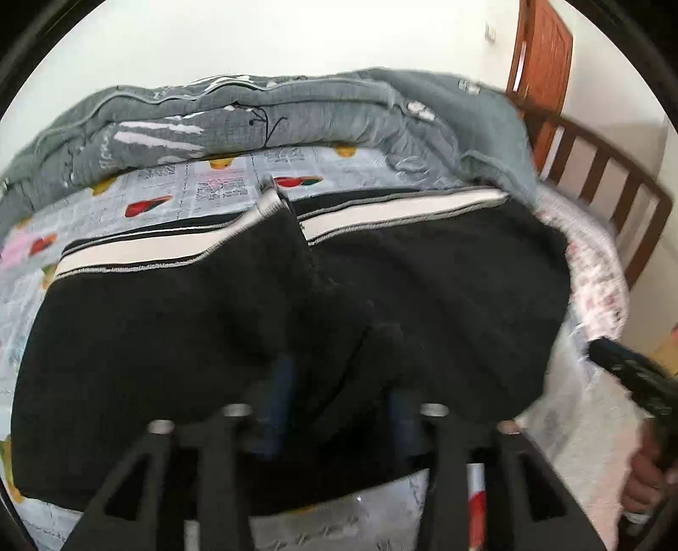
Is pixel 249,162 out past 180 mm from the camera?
Yes.
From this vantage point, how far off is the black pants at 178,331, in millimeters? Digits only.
144
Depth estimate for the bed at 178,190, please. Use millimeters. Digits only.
342
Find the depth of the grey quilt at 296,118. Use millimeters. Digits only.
396
